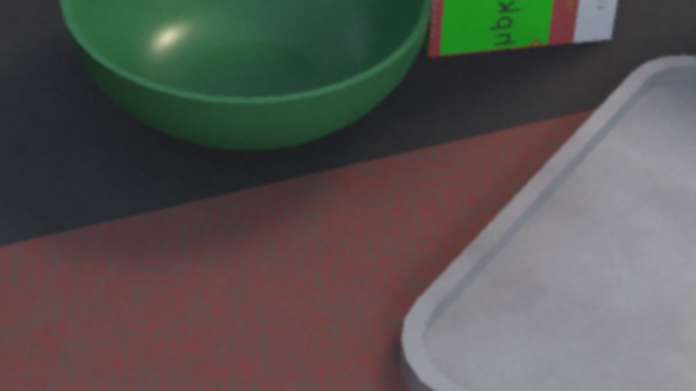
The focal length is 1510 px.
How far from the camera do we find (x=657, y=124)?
24.33 inches

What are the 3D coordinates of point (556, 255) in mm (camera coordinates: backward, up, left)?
(-561, -23, -78)

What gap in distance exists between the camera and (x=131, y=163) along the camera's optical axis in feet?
1.963

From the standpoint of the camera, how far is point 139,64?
62.7 cm

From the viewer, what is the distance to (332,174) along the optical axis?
1.956 feet

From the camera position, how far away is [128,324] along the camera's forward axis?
0.538 metres

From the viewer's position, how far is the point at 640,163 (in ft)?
1.968

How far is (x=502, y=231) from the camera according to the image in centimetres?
55.8

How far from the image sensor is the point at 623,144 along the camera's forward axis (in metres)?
0.608

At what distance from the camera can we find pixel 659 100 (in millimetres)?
630
